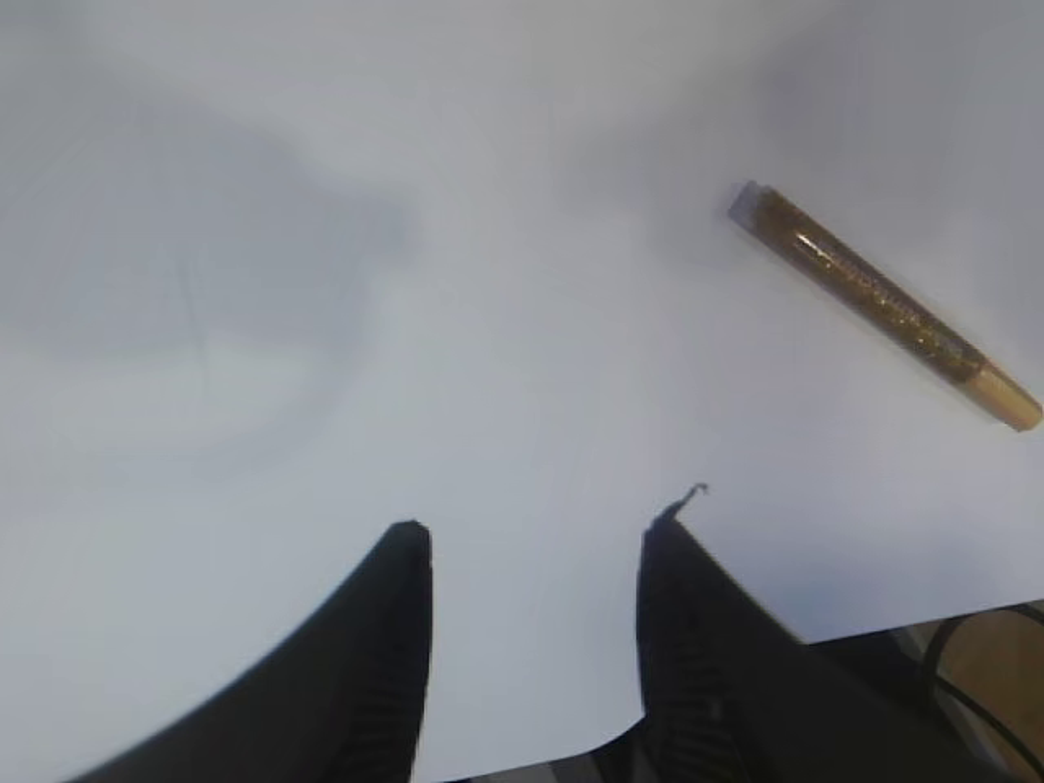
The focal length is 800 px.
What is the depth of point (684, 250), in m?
0.267
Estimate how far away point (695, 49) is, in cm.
25.8
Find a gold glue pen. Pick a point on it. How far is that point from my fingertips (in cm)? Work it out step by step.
Where the fingertips would meet: at (537, 575), depth ≈ 12.0 cm
Gold glue pen: at (759, 211), depth ≈ 26.1 cm
Ahead = object depth − fingertip depth = 26.1 − 12.0 = 14.1 cm
Right of the fingertips ≈ 7.4 cm
Down from the fingertips ≈ -8.1 cm
Distance = √(ahead² + right² + down²) = √(14.1² + 7.4² + (-8.1)²) = 17.9 cm
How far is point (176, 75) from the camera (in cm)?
23.5
